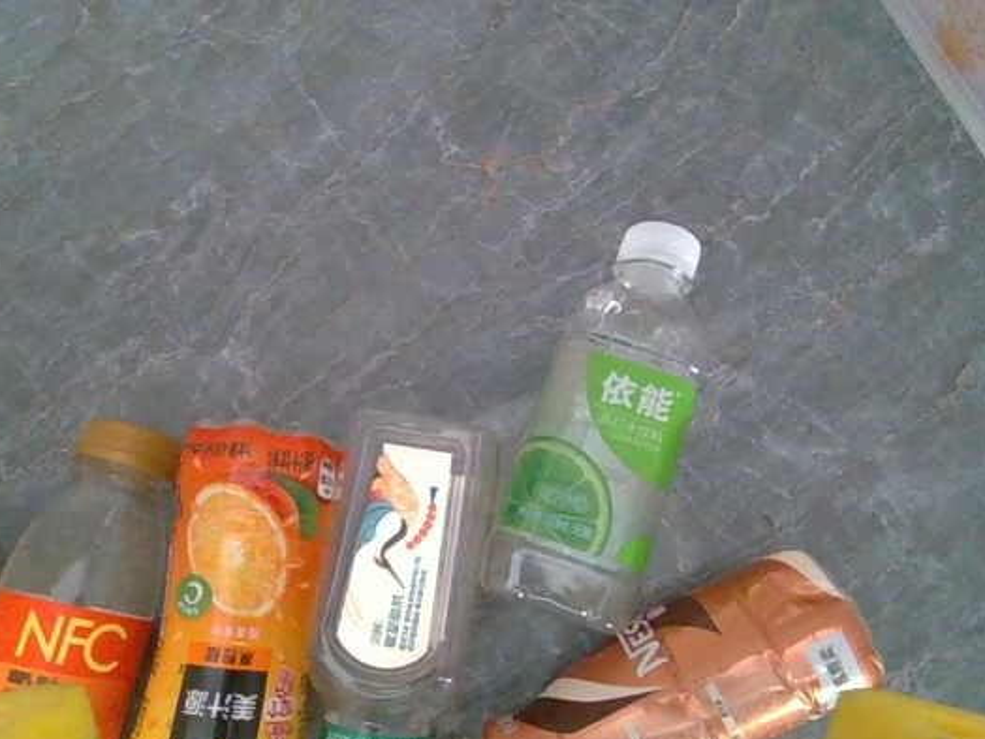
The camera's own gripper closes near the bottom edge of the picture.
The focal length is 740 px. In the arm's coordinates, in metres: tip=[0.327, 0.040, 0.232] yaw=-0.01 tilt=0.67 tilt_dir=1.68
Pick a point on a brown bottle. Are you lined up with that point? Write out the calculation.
Brown bottle: at (745, 659)
Spot straight below the gripper: (508, 638)
Offset right in the image: about 0.080 m
Offset up in the image: about -0.004 m
Image right, in the arm's axes = (cos(yaw), sin(yaw)) = (cos(-0.01), sin(-0.01)) = (1.000, -0.010)
Image up, in the arm's axes = (-sin(yaw), cos(yaw)) = (0.010, 1.000)
Move = offset right * image right + offset up * image up = 0.080 * (1.000, -0.010) + (-0.004) * (0.010, 1.000) = (0.080, -0.005) m
New position = tip + move = (0.327, 0.040) + (0.080, -0.005) = (0.407, 0.035) m
Length of the move = sqrt(0.080^2 + (-0.005)^2) = 0.080 m
Lined up (within 0.02 m)? 0.080 >= 0.02, so no
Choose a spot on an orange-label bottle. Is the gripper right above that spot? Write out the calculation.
Orange-label bottle: at (222, 704)
Spot straight below the gripper: (508, 638)
Offset right in the image: about -0.097 m
Offset up in the image: about -0.020 m
Image right, in the arm's axes = (cos(yaw), sin(yaw)) = (cos(-0.01), sin(-0.01)) = (1.000, -0.010)
Image up, in the arm's axes = (-sin(yaw), cos(yaw)) = (0.010, 1.000)
Move = offset right * image right + offset up * image up = -0.097 * (1.000, -0.010) + (-0.020) * (0.010, 1.000) = (-0.097, -0.019) m
New position = tip + move = (0.327, 0.040) + (-0.097, -0.019) = (0.230, 0.021) m
Length of the move = sqrt((-0.097)^2 + (-0.019)^2) = 0.099 m
Lined up (within 0.02 m)? 0.099 >= 0.02, so no
